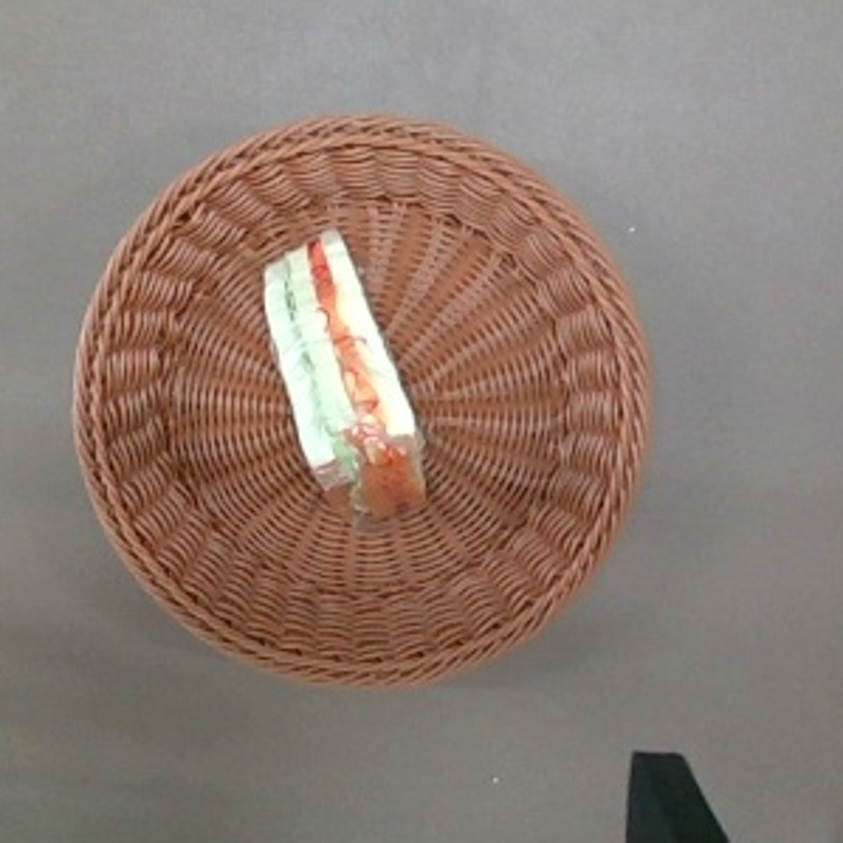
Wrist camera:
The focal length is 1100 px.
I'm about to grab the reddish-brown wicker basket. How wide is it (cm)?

29.3 cm

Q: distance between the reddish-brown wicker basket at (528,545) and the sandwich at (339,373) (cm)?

15.8 cm

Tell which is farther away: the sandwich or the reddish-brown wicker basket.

the reddish-brown wicker basket

